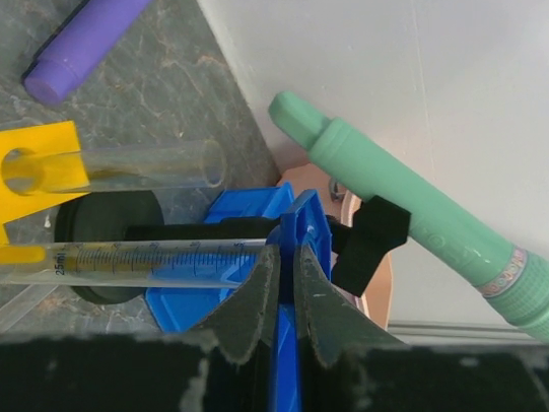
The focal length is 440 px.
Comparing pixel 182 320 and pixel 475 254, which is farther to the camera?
pixel 182 320

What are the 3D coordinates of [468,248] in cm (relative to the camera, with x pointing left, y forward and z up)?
(-11.3, 25.1, -2.5)

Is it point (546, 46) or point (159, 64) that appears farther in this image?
point (546, 46)

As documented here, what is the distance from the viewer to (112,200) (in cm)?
35.0

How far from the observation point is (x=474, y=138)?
621 mm

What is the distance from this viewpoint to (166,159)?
0.547ft

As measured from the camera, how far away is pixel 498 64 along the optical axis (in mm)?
524

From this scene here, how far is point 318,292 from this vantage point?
99mm

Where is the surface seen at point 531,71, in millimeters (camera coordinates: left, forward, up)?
(-317, 523, 166)

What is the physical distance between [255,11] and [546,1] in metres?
0.33

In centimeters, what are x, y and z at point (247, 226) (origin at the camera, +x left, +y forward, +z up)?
(1.9, 31.6, -1.5)

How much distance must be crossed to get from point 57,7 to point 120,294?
0.23m

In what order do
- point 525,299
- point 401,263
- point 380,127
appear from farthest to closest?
point 401,263 → point 380,127 → point 525,299

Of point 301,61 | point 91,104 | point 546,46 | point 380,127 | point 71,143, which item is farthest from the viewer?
point 380,127

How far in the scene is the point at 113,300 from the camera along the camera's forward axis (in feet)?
1.17

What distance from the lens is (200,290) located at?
376 millimetres

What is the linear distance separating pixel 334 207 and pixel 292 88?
19.2cm

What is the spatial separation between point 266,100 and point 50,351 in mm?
638

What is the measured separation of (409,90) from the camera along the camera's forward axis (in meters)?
0.58

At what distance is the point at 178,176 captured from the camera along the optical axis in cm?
16.5

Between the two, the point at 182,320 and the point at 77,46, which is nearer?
the point at 77,46

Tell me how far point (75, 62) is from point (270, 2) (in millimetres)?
300

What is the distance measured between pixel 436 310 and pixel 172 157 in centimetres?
98.0
